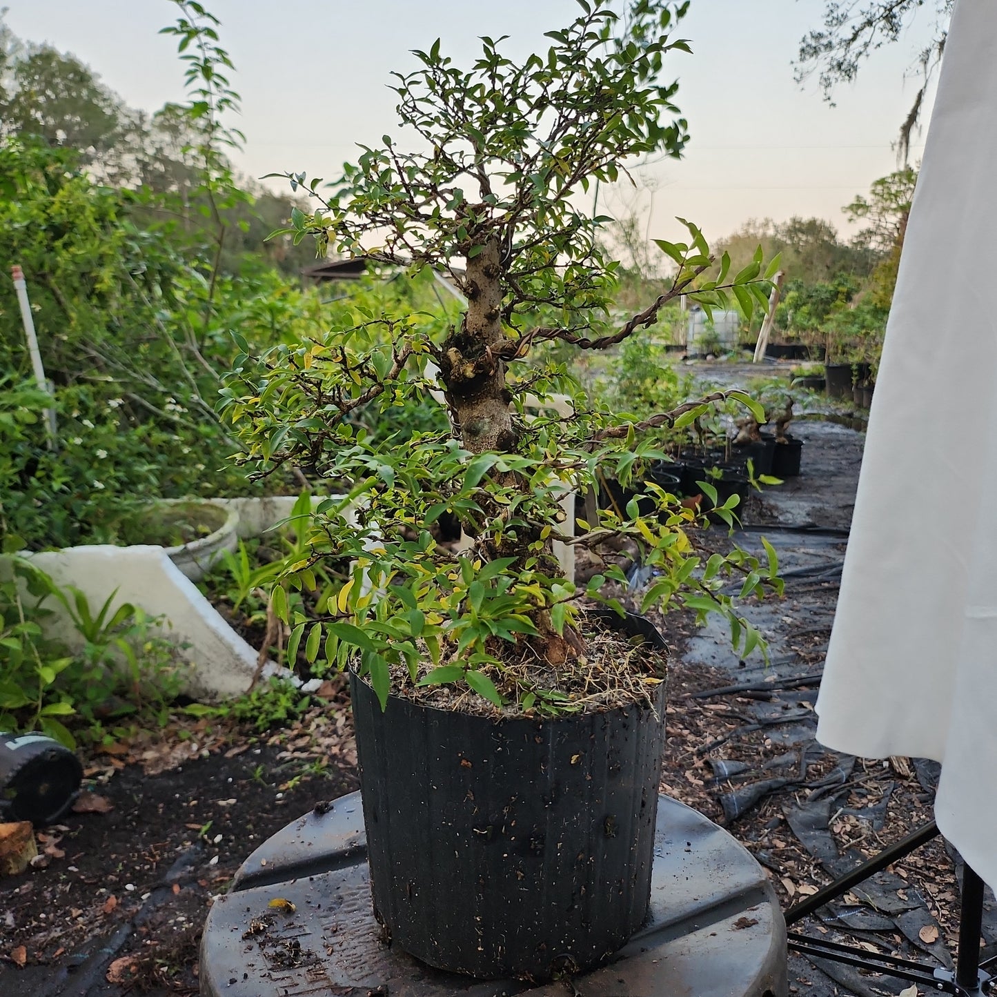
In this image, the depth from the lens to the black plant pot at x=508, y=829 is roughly 938 mm.
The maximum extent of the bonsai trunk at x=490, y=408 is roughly 393 mm.
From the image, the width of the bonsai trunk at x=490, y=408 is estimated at 52 mm.
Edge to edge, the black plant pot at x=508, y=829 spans 251 mm.
